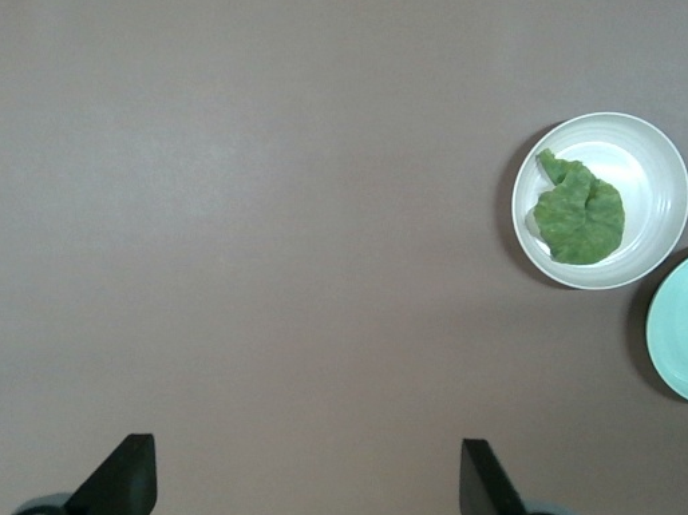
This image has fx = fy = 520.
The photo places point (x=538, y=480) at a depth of 643 mm.
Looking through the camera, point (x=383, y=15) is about 585 mm away.
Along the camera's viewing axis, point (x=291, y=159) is 604 mm out.
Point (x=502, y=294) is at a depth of 619 mm.
